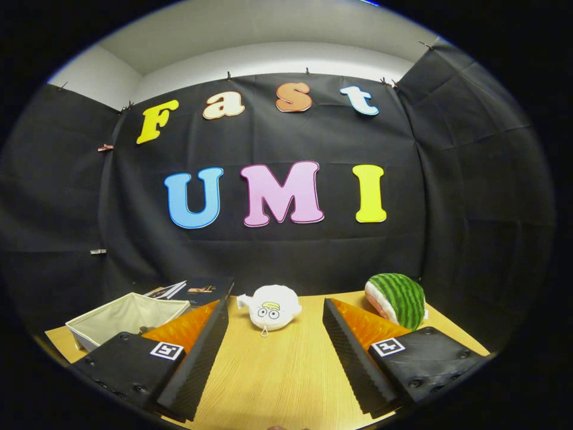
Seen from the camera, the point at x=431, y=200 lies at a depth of 32 inches.
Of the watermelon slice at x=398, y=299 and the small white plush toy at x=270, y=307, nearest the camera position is the watermelon slice.
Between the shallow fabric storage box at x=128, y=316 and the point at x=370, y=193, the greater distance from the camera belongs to the point at x=370, y=193.
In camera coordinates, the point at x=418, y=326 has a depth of 13 inches.
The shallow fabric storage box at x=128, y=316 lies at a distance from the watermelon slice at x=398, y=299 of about 27 inches.
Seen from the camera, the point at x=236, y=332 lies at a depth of 17 inches.
